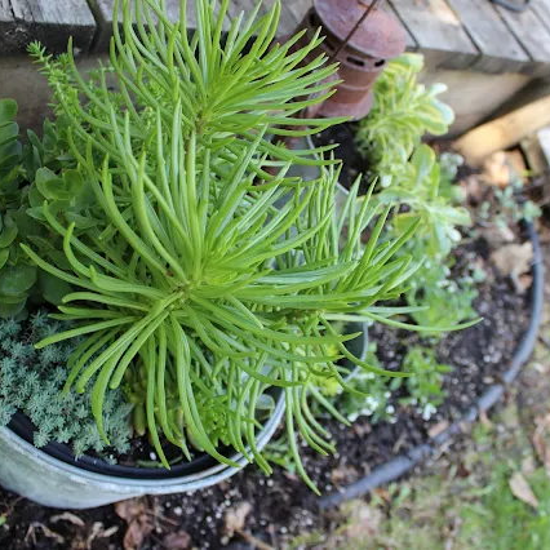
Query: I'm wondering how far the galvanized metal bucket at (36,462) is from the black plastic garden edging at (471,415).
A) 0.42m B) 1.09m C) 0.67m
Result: C
